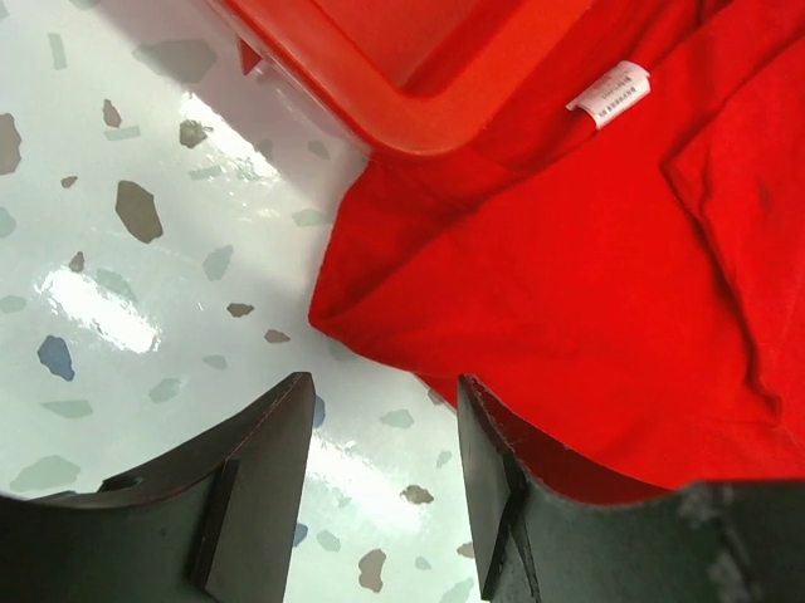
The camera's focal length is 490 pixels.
Question: Are the gripper fingertips closer than 0.08 metres to the red cloth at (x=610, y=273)? Write 1 for yes and 0 for no.
Answer: 0

Question: Are the gripper fingertips closer than 0.076 metres to the small white neck label? Write 1 for yes and 0 for no.
Answer: 0

